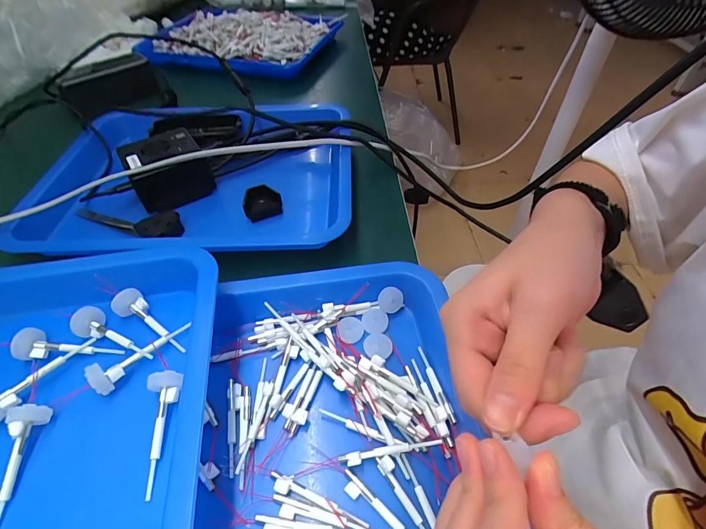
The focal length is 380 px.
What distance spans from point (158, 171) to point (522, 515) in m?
0.394

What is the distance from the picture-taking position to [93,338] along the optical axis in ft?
0.860

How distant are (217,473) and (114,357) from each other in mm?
104

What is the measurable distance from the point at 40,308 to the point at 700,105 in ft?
1.618

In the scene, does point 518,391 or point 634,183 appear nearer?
point 518,391

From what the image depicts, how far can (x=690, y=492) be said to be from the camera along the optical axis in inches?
10.82

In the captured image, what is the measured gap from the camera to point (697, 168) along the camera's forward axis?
0.850 ft

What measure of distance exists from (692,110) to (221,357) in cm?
38.4

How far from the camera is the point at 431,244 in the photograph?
1.297 meters

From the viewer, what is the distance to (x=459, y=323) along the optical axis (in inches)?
6.91

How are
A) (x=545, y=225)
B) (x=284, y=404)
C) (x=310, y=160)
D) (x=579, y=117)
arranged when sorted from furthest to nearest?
(x=579, y=117) > (x=310, y=160) > (x=284, y=404) > (x=545, y=225)

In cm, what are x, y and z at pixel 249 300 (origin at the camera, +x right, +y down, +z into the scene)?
(-8.2, 2.8, 30.1)

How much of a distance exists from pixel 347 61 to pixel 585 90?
443 millimetres

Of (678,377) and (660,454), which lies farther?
(660,454)

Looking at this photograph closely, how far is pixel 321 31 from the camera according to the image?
0.690 meters

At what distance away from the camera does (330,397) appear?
0.268 metres

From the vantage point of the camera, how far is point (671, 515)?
0.295 meters

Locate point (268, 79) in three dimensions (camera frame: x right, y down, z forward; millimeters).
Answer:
(-138, -302, 622)

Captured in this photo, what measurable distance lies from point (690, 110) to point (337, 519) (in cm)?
35.9

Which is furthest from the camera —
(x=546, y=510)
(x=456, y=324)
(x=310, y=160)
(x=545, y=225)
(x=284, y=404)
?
(x=310, y=160)

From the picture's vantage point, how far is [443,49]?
5.970 ft

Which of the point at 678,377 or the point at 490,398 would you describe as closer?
the point at 490,398

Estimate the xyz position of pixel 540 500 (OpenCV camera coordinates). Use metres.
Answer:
(0.066, 0.083, 0.134)
